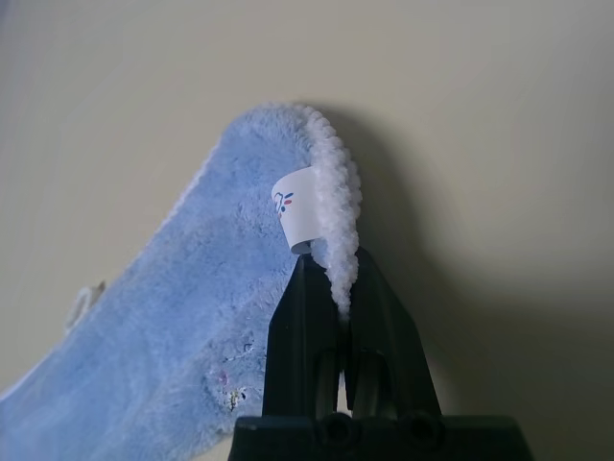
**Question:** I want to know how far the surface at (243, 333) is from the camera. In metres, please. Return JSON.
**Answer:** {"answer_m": 0.162}

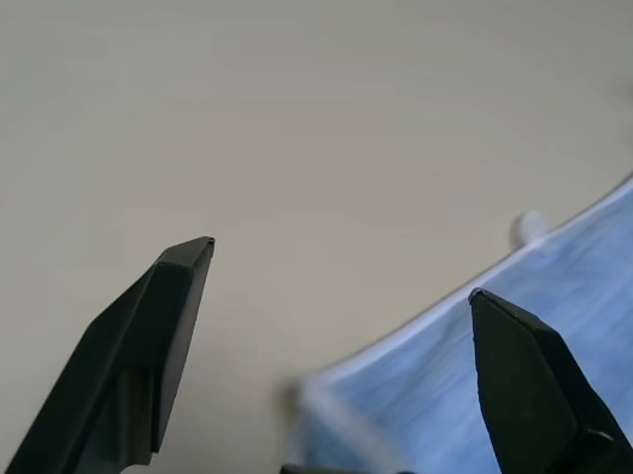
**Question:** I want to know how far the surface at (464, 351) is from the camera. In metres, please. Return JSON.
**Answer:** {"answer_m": 0.226}

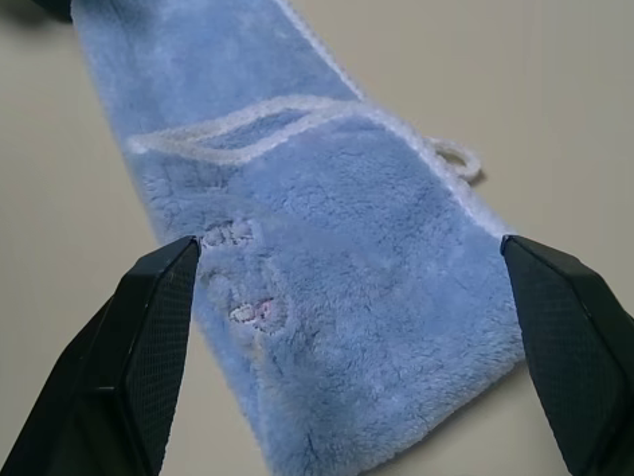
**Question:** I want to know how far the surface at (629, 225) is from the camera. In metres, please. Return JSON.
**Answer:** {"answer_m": 0.234}

